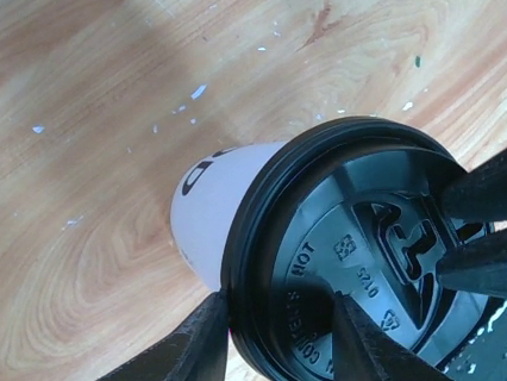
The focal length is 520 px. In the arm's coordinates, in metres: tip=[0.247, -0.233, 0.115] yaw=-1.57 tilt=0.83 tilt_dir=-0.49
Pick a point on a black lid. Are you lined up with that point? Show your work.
Black lid: at (343, 229)
Going straight down, the gripper lands at: (279, 303)
Gap right in the picture ≈ 0.014 m
Gap up in the picture ≈ 0.023 m
Picture right, in the arm's axes = (cos(yaw), sin(yaw)) = (cos(-1.57), sin(-1.57)) = (0.001, -1.000)
Picture up, in the arm's axes = (-sin(yaw), cos(yaw)) = (1.000, 0.001)
Move = gap right × picture right + gap up × picture up = 0.014 × (0.001, -1.000) + 0.023 × (1.000, 0.001) = (0.023, -0.014) m
Target = tip + move = (0.247, -0.233) + (0.023, -0.014) = (0.270, -0.247) m
Distance to move = √(0.023² + (-0.014)²) = 0.027 m
Lined up (within 0.02 m)? 0.027 ≥ 0.02, so no
